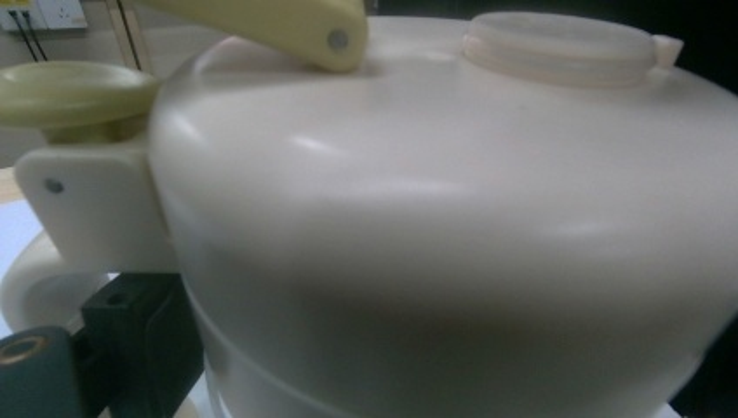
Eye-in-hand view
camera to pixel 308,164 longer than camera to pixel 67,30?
No.
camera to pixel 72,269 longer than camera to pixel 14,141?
No.
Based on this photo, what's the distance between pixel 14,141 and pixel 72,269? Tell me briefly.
Roughly 53.0 inches.
